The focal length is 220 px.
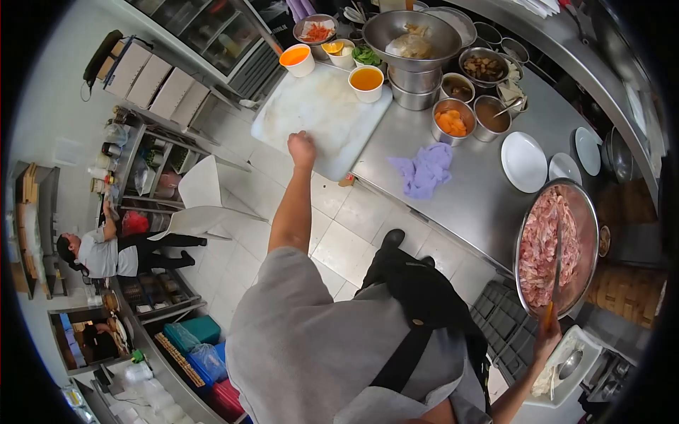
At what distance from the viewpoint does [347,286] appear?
1.39 m

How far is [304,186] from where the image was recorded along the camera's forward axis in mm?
493

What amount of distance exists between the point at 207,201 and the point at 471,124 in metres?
1.36

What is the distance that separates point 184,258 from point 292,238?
2026 millimetres

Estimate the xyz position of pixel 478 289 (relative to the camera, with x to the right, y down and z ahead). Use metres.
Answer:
(0.921, 0.559, 1.183)

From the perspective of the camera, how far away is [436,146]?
54.3 centimetres

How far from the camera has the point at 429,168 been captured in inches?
20.71

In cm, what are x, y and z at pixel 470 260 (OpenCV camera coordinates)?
(81.6, 34.1, 118.1)

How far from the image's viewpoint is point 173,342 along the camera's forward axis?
110.2 centimetres

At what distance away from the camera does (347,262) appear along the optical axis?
4.640ft

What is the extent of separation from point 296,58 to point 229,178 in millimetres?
1327

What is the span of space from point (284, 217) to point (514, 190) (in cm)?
62.2

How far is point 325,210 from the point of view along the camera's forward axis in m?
1.51

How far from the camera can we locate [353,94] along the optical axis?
617 millimetres

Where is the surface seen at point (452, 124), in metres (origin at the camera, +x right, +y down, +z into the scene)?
(0.322, -0.236, 0.541)

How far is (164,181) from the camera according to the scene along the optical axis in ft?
4.93

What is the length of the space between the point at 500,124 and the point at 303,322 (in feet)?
2.11

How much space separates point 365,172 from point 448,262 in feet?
3.33
